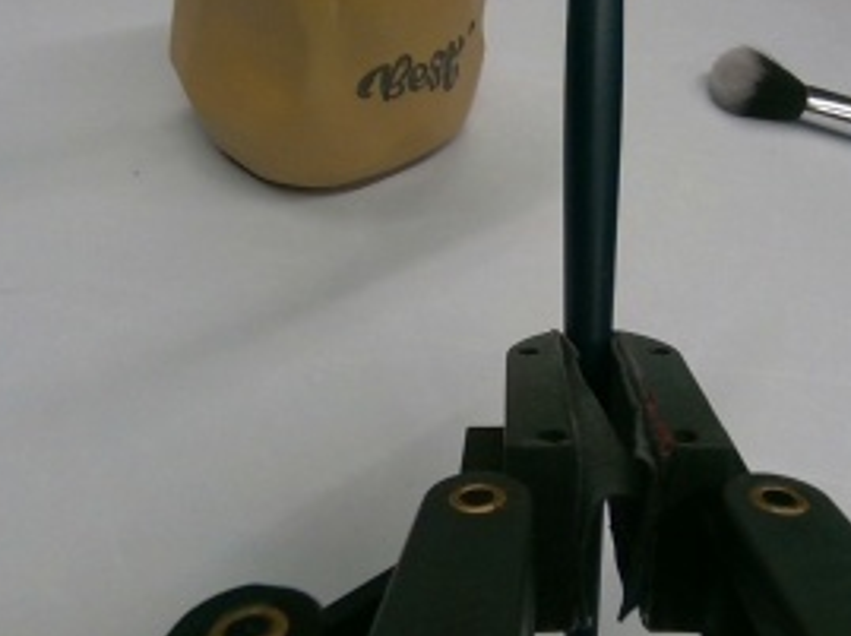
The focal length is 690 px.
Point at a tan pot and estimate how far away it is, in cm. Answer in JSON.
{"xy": [324, 77], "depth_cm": 16.1}
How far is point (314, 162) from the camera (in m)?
0.177
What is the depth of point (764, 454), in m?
0.165
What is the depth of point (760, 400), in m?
0.175
